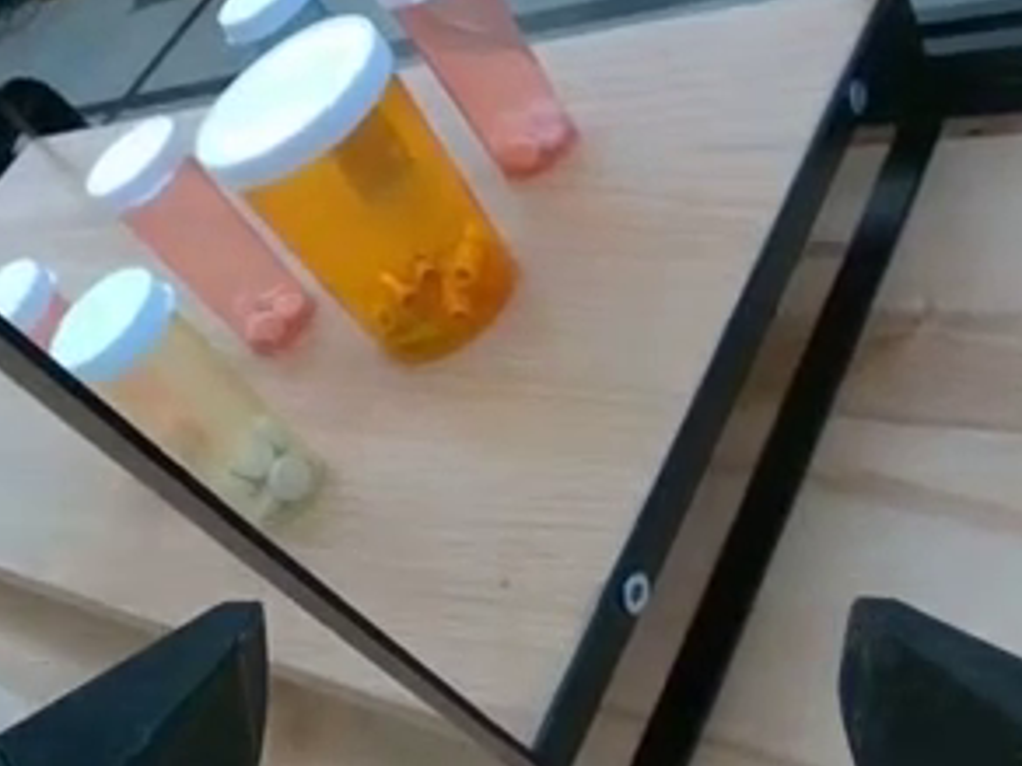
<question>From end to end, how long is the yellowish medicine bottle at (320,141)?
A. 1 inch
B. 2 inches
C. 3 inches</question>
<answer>C</answer>
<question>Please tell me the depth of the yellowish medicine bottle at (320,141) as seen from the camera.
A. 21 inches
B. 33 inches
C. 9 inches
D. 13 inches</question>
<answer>C</answer>
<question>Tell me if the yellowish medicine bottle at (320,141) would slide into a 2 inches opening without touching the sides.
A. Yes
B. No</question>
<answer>A</answer>
